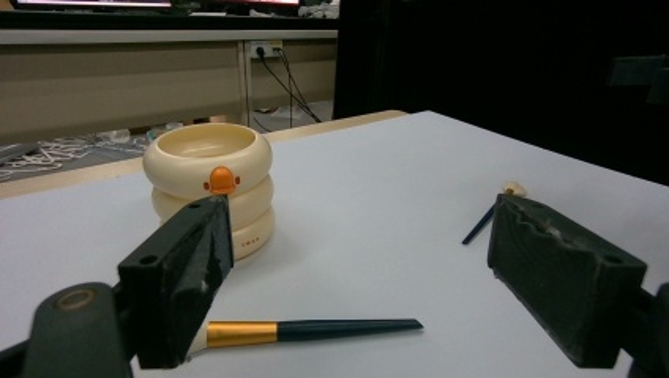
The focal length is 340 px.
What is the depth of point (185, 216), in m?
0.084
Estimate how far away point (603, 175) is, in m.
0.493
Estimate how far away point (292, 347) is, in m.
0.227
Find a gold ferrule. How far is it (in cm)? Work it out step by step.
Location: (229, 334)
Edge pixels: (207, 334), (276, 334)
Size in pixels = 276 - 207 = 69 px
Real size ≈ 4.5 cm
Distance = focal length × real size / size in pixels = 340 × 4.5 / 69 = 22.2 cm
